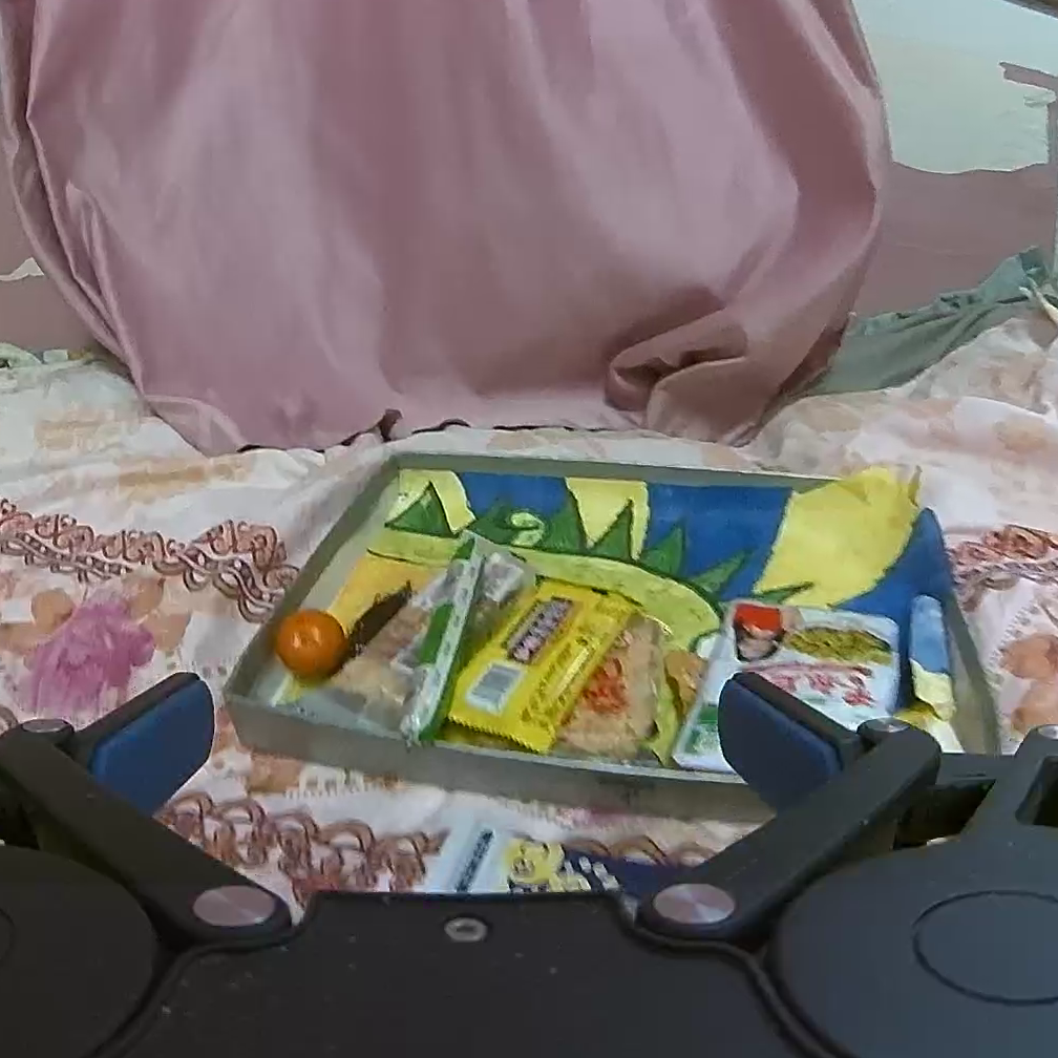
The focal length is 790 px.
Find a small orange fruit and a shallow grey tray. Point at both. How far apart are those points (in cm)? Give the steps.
Small orange fruit: at (308, 640), depth: about 37.5 cm
Shallow grey tray: at (267, 726), depth: about 34.2 cm
Offset in the image plane: about 3.8 cm
Depth offset = 37.5 - 34.2 = 3.3 cm
Total distance = sqrt(offset in the image plane^2 + depth offset^2) = sqrt(3.8^2 + 3.3^2) = 5.0 cm
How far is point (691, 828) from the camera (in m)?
0.298
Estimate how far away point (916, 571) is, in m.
0.400
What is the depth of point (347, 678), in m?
0.346
